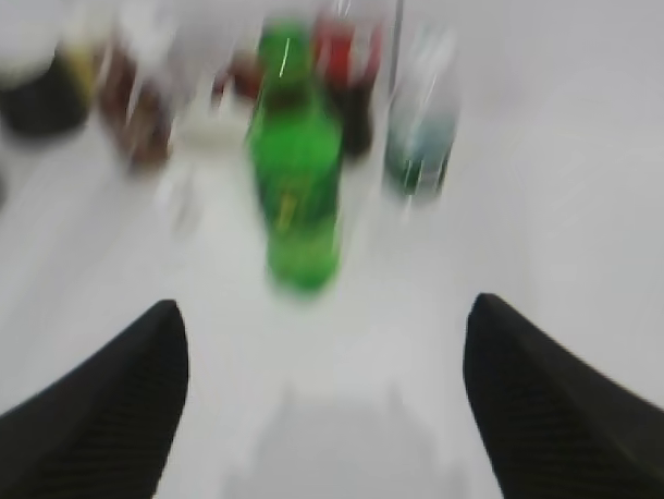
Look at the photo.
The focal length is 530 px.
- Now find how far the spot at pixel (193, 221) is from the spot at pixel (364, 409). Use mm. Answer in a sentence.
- As the crow flies, the spot at pixel (364, 409) to the spot at pixel (193, 221) is 247 mm.
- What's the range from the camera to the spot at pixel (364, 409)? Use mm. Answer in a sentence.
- The image puts the spot at pixel (364, 409) at a depth of 398 mm.
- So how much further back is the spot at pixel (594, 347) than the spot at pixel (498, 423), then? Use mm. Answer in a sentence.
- Relative to the camera, the spot at pixel (594, 347) is deeper than the spot at pixel (498, 423) by 323 mm.
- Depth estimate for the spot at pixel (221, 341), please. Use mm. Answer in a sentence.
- The spot at pixel (221, 341) has a depth from the camera of 436 mm.
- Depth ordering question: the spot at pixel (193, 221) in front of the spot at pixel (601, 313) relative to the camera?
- No.
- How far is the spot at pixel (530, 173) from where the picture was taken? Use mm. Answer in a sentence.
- From the viewpoint of this photo, the spot at pixel (530, 173) is 557 mm away.
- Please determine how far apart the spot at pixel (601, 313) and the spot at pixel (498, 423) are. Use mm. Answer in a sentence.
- A straight line from the spot at pixel (601, 313) to the spot at pixel (498, 423) would be 394 mm long.
